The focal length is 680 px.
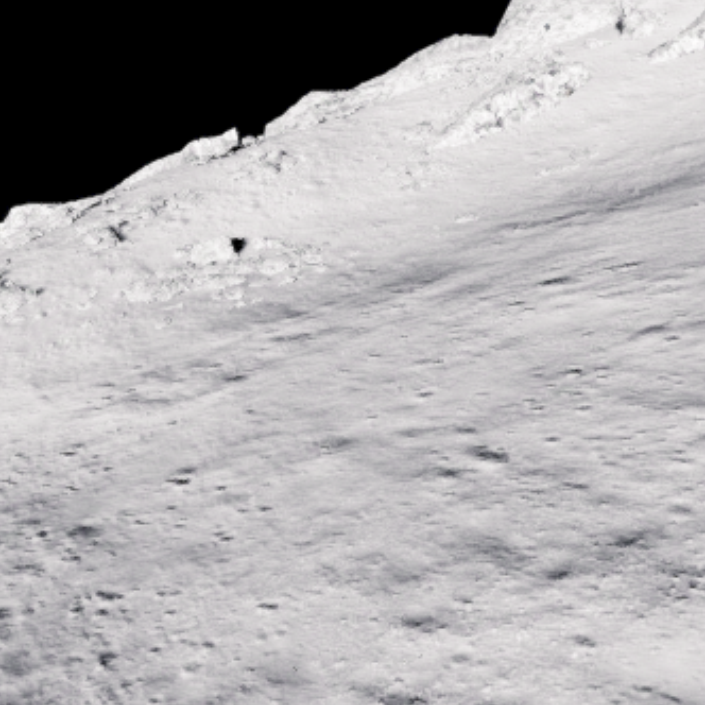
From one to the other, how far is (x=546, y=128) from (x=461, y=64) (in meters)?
18.5

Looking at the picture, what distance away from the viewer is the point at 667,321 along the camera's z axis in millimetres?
17395

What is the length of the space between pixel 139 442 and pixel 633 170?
27.5 m

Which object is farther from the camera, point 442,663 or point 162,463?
point 162,463

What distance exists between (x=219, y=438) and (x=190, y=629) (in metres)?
7.75

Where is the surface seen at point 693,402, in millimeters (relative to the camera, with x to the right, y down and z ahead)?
(6987, 1036, 14036)

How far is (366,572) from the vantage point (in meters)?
12.1

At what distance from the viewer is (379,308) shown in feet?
86.2

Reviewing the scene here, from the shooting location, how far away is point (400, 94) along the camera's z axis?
196 feet

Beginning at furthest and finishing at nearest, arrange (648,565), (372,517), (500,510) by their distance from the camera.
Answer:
(372,517), (500,510), (648,565)

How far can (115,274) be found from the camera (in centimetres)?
3778

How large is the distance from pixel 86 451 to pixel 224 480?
734 centimetres

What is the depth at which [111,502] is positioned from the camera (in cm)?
1744

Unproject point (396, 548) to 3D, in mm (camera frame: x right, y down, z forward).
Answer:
(799, 3640, 12477)

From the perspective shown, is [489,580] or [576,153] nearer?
[489,580]

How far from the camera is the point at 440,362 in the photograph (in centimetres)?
1950

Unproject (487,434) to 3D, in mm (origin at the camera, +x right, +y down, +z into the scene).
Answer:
(3006, 1839, 15191)

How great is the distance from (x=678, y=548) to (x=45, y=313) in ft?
108

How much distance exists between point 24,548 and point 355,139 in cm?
4057

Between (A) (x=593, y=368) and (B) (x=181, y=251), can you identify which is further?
(B) (x=181, y=251)

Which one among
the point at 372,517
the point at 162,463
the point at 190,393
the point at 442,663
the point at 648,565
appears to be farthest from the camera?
the point at 190,393

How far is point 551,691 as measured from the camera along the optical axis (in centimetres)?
901

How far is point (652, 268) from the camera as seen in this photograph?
20.8 m
